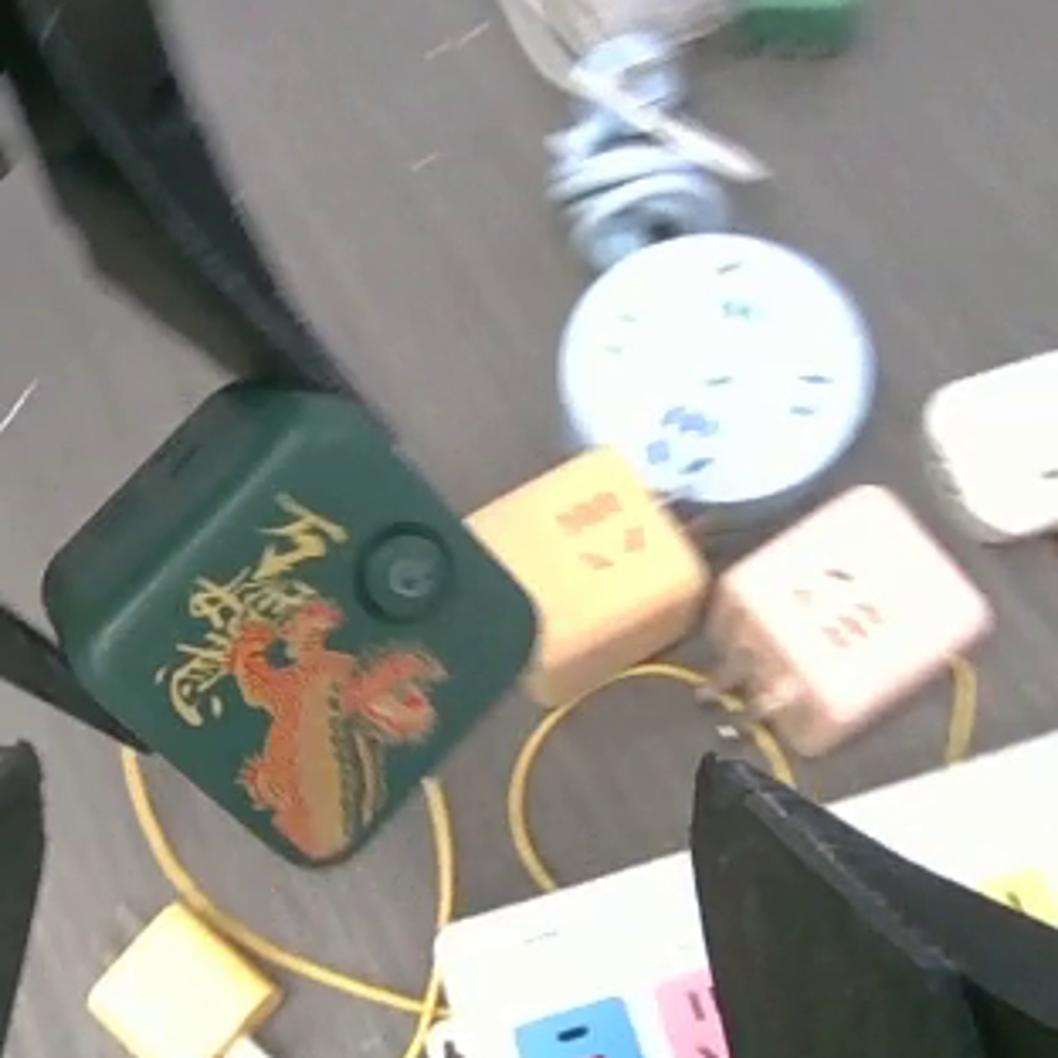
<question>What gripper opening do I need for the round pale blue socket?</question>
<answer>10.3 centimeters</answer>
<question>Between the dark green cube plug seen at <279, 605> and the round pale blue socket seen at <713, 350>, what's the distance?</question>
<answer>29.6 centimeters</answer>
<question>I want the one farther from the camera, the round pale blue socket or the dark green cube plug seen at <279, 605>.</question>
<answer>The round pale blue socket</answer>
